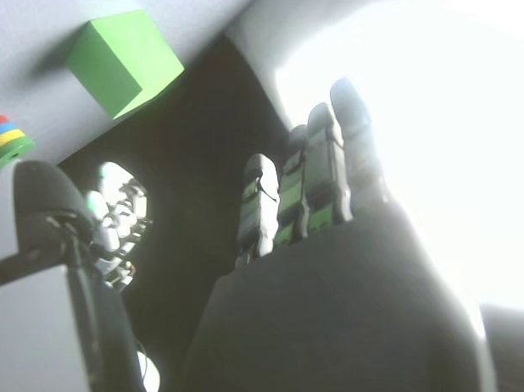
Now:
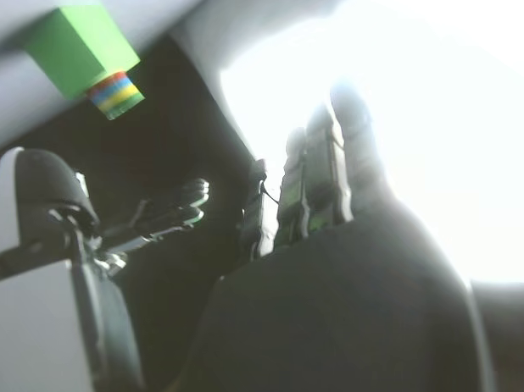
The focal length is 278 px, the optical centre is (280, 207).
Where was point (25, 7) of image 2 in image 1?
[51, 23]
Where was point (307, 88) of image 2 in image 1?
[373, 86]
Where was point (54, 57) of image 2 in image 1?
[92, 75]
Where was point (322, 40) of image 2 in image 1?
[394, 29]
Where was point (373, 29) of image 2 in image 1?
[462, 12]
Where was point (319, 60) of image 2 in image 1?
[389, 53]
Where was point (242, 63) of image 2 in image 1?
[299, 61]
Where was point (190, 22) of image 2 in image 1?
[244, 20]
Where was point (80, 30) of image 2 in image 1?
[115, 44]
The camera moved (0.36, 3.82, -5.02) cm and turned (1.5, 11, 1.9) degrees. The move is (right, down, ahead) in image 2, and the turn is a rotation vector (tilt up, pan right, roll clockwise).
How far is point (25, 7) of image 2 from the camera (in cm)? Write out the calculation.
Match in image 1: (51, 23)
Lens distortion: too large to triangulate
Depth by eye ~ 19.8 cm
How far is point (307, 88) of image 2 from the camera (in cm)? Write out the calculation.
Match in image 1: (373, 86)
Lens distortion: small
Corrected for the turn = (373, 86) rotated by (-1.5, -11, -1.9) degrees = (312, 97)
Disparity in y = 97 - 88 = 9 px, too small to triangulate
Depth by eye ~ 52.1 cm
